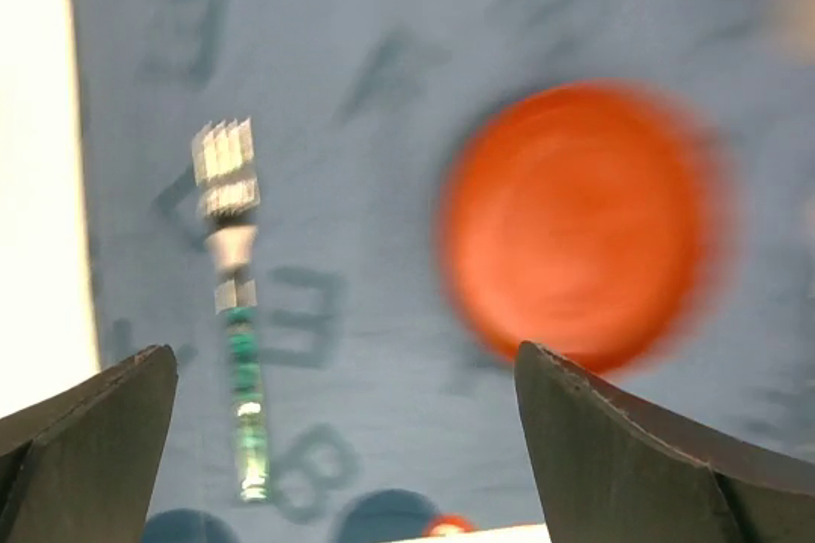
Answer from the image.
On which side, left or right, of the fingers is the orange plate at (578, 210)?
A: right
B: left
A
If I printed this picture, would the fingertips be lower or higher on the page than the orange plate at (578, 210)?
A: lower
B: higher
A
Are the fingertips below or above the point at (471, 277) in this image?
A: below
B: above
A
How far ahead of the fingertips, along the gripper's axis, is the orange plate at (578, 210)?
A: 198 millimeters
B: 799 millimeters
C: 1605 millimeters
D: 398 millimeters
A
